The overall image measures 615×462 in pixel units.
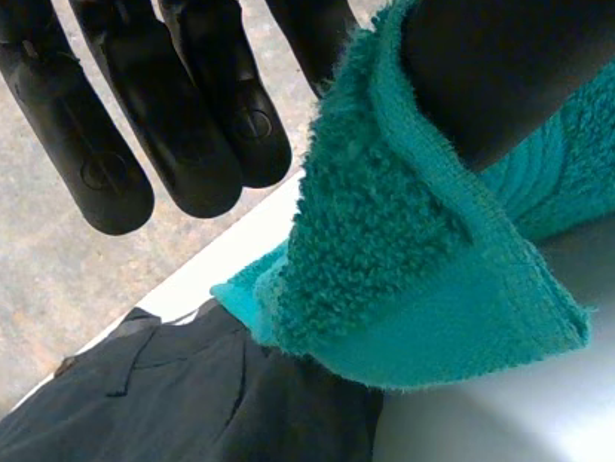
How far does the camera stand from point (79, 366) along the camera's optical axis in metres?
0.355

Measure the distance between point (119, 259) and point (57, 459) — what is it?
1.137 ft

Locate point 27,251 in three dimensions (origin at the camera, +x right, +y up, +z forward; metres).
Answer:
(-0.285, -0.021, 0.576)

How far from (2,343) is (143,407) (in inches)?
14.21

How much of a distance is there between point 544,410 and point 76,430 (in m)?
0.225

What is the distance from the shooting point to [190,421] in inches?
10.42

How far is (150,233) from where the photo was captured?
0.611 m

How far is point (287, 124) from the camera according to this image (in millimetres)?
636

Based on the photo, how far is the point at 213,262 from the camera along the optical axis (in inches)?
22.65

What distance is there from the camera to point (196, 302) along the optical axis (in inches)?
20.04

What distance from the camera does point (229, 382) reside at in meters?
0.268

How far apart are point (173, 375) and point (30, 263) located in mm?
336

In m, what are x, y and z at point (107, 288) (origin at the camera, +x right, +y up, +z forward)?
(-0.212, -0.062, 0.608)

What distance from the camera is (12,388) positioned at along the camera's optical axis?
595 millimetres
